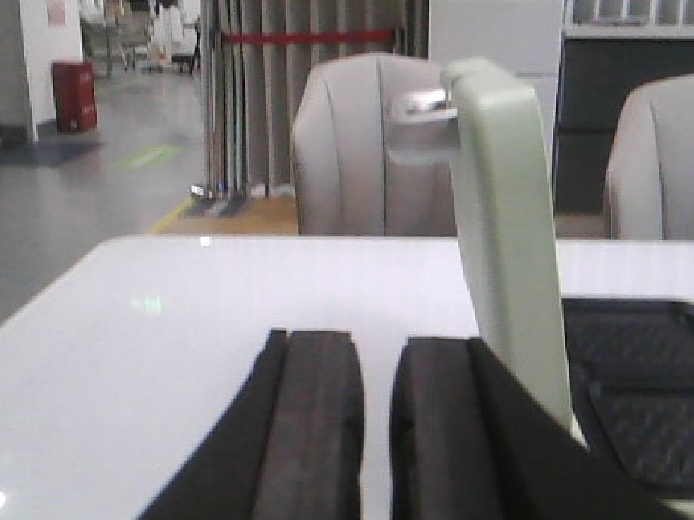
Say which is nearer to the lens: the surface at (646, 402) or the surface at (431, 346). The surface at (431, 346).
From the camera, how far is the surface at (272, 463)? 85 mm.
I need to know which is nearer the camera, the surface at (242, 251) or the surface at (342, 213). The surface at (242, 251) is nearer.
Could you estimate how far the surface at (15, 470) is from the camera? Looks like 482 mm.
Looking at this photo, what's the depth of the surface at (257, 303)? Depth: 731 mm.
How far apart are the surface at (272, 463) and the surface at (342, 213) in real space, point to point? Somewhere around 1644 mm.
